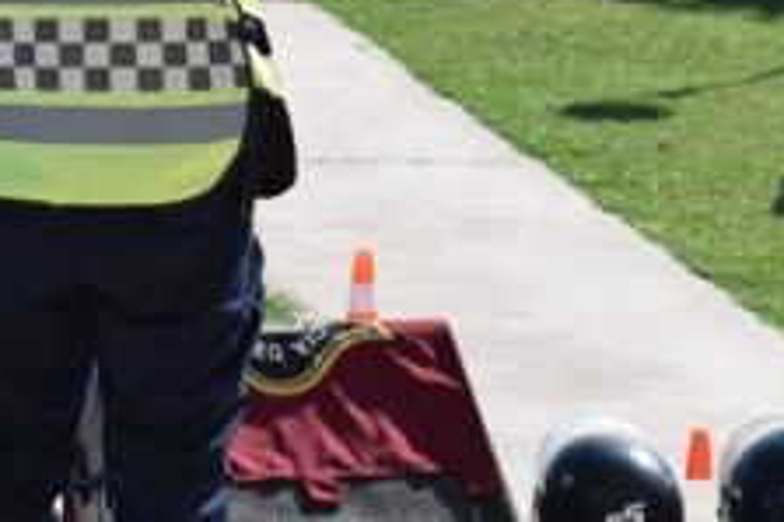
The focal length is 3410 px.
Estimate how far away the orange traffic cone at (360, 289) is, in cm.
804.7
